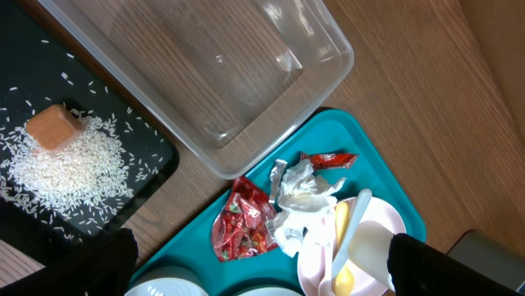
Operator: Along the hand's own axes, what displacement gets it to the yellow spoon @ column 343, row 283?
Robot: 12.5 cm right, 29.7 cm down and 20.9 cm forward
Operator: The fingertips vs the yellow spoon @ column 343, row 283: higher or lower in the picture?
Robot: higher
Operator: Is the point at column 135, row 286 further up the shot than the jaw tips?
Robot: no
